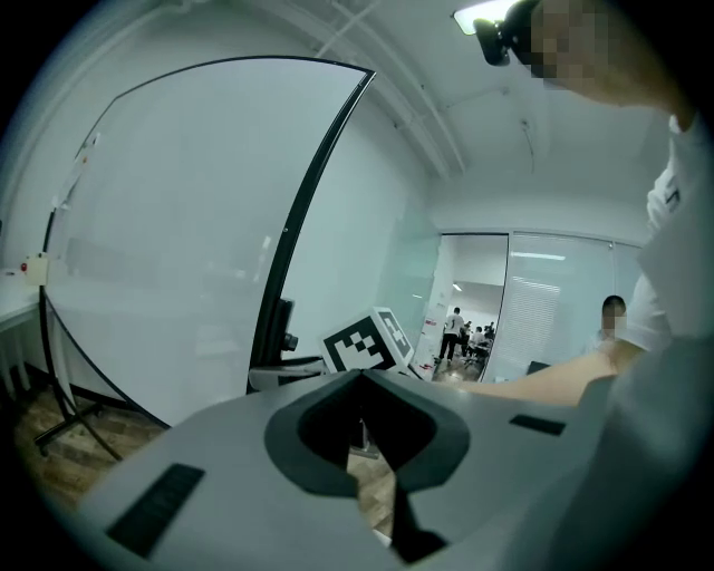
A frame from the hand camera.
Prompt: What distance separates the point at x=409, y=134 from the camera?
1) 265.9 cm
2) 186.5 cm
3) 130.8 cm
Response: 2)

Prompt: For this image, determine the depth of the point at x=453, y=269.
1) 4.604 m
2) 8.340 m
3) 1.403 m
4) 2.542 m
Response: 4)

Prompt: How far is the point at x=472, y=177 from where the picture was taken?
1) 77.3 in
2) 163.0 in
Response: 1)

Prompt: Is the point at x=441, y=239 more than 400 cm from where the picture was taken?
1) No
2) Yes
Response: 1)

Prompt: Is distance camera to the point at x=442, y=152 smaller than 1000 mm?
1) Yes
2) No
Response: 2)

